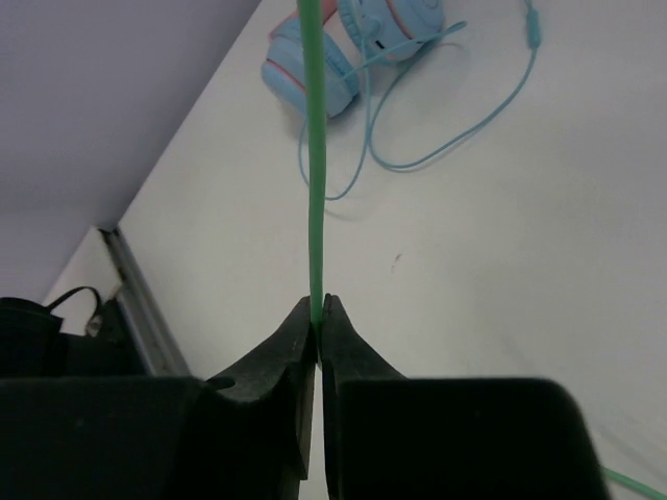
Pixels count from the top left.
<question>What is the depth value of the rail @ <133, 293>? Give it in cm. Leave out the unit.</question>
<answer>48.6</answer>
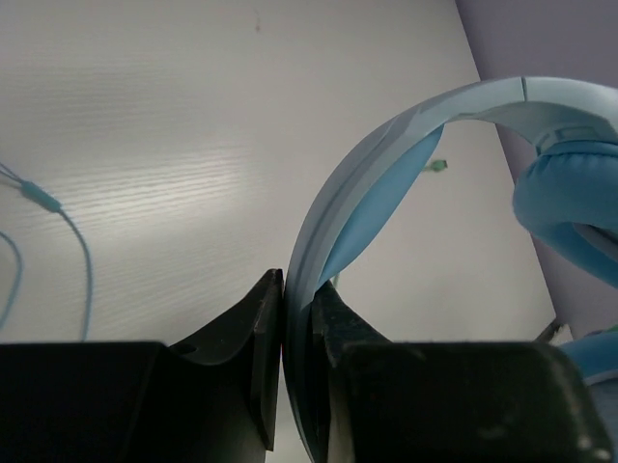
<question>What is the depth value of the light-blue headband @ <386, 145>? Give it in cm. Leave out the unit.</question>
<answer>11.6</answer>
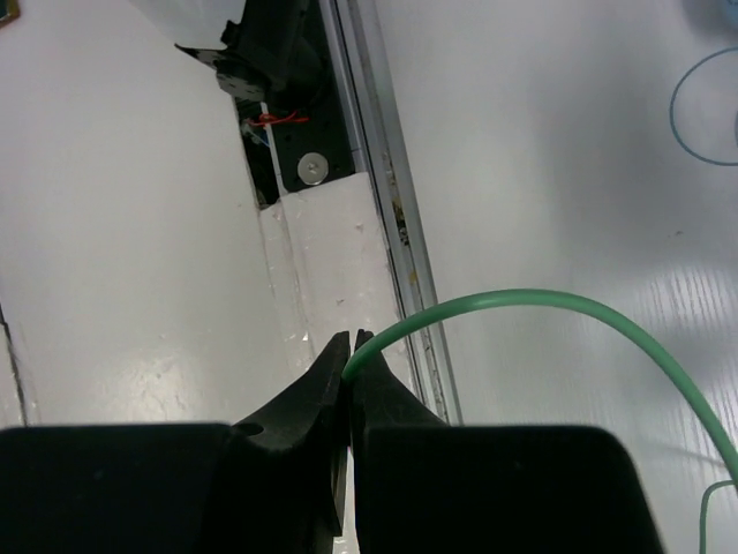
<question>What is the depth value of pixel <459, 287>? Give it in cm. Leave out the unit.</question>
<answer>38.9</answer>
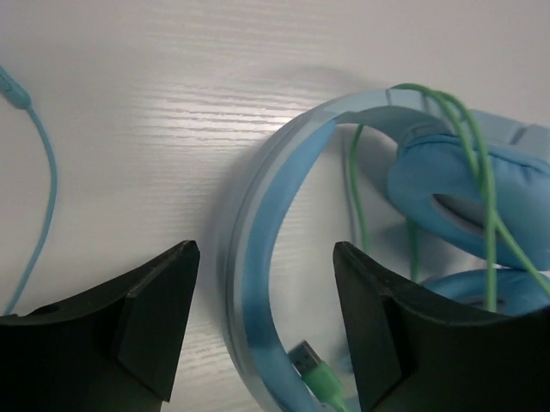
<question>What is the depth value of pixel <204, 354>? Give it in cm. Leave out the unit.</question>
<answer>18.7</answer>
